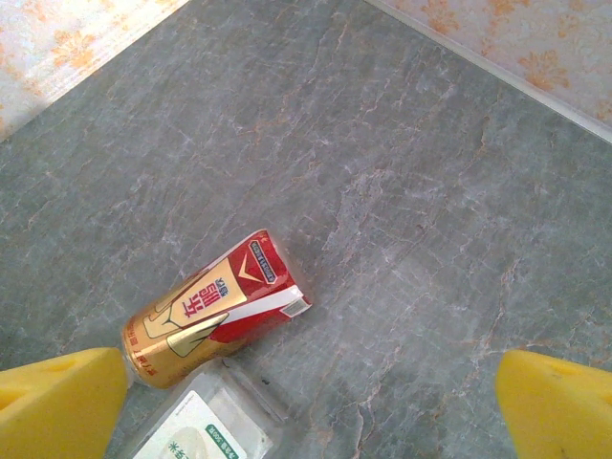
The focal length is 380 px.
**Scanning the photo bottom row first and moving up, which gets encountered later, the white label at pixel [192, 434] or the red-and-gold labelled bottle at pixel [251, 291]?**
The red-and-gold labelled bottle

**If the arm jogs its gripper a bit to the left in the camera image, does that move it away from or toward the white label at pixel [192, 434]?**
Toward

